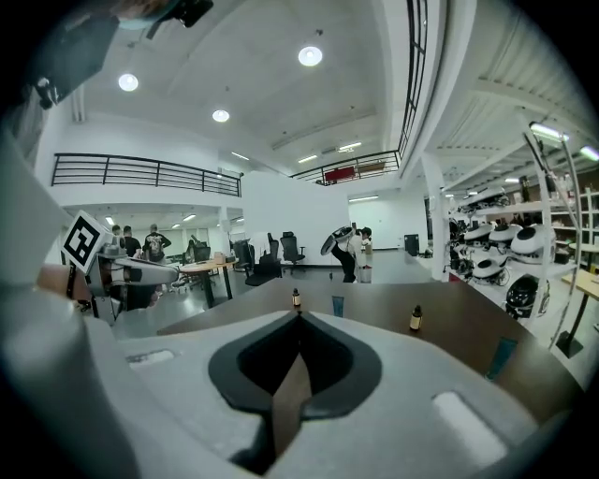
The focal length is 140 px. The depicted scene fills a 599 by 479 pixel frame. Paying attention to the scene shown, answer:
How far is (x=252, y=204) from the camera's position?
4.734 meters

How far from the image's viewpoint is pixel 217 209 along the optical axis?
182.21 inches

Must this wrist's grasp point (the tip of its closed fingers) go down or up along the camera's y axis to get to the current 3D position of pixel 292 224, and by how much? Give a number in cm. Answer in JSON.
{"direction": "up", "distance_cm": 60.1}

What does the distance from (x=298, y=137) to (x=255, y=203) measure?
4.122 metres

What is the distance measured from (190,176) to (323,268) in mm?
5089

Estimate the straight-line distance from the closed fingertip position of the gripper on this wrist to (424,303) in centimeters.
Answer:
62.0

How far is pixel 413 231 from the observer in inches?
179.44

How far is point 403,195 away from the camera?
4514mm

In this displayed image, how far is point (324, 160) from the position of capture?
7.674 m

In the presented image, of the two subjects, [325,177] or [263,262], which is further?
[325,177]

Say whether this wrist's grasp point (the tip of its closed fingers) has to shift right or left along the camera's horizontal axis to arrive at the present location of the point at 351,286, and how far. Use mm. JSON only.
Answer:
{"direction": "right", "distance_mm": 278}

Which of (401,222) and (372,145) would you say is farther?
(372,145)

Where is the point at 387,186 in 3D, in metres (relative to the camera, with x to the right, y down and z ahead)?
(2.880, -1.903, 4.125)

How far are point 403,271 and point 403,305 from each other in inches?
120.68

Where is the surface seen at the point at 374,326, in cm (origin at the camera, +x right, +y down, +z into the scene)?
(23.5, 26.8, 38.9)

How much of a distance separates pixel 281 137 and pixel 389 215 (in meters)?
5.973

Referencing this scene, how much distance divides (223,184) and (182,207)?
167.0 centimetres

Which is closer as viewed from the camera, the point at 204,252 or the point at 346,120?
the point at 204,252

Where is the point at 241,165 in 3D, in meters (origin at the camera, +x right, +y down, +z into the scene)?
(-3.146, -4.037, 6.406)

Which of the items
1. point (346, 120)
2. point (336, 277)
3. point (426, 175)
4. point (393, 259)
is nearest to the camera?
point (426, 175)

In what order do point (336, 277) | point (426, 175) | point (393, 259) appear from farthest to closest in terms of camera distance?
point (393, 259)
point (336, 277)
point (426, 175)

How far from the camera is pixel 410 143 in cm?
205.8

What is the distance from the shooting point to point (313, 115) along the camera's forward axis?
4.587 m

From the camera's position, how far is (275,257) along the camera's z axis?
2415 millimetres

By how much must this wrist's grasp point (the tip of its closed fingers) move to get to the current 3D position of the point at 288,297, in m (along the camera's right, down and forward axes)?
(-0.061, 0.221, 0.583)

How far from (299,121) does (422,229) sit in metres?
6.624

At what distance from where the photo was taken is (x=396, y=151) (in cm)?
379.0
